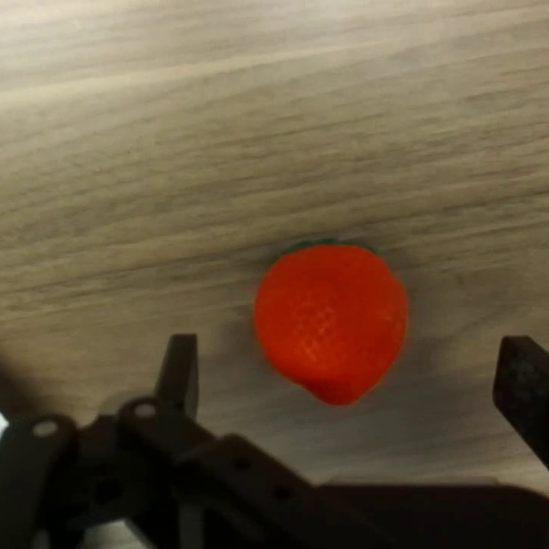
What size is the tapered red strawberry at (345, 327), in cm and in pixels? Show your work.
Actual size ~ 4.4 cm
Edges: (268, 269), (393, 363)
Size in the image = sqrt((393 - 268)**2 + (363 - 269)**2) = 156 px
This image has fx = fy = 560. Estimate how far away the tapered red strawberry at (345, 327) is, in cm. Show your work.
Distance from the camera = focal length * actual size / size in the image = 560 * 4.4 / 156 = 15.8 cm
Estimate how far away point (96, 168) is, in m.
0.182
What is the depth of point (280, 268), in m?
0.163
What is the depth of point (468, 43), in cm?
16.9
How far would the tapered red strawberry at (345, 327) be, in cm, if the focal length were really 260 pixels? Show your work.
Distance from the camera = focal length * actual size / size in the image = 260 * 4.4 / 156 = 7.3 cm
